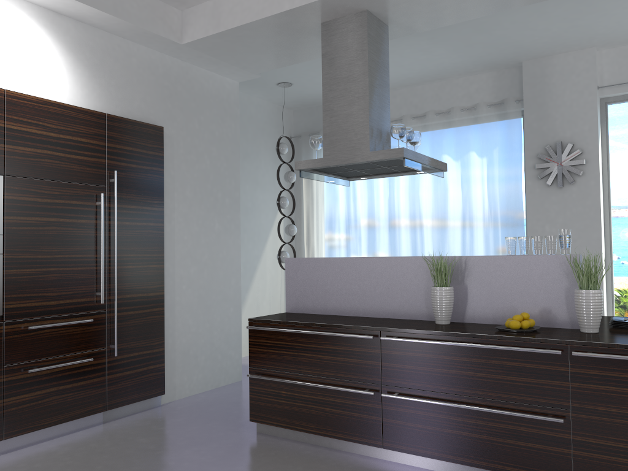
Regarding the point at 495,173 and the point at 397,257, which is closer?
the point at 397,257

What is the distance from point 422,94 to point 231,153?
9.20 ft

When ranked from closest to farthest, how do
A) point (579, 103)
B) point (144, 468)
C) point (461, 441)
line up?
1. point (461, 441)
2. point (144, 468)
3. point (579, 103)

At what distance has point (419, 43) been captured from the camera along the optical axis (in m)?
5.64

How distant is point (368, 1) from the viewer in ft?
13.3

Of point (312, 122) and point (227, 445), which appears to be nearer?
point (227, 445)

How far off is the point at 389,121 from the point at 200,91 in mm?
2051

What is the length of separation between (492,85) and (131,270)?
4692mm

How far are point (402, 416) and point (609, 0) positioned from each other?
4.01 meters

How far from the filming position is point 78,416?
413 cm

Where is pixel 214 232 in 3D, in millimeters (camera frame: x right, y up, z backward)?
(-1004, 34, -5511)

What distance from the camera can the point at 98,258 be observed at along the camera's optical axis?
4.32 m

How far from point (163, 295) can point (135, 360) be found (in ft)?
1.99

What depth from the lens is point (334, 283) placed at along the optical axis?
166 inches

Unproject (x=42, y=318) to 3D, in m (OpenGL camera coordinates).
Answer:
(-1.96, -0.60, -3.93)

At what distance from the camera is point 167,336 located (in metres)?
4.96

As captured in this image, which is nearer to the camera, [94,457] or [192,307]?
[94,457]

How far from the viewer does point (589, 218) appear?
5822 millimetres

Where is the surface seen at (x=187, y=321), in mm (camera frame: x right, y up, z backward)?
(-1198, -813, -5168)

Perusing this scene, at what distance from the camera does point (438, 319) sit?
140 inches

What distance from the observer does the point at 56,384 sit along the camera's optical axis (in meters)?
3.99

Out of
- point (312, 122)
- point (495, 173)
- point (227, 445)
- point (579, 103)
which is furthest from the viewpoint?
point (312, 122)

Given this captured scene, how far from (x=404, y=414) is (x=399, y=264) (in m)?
1.06
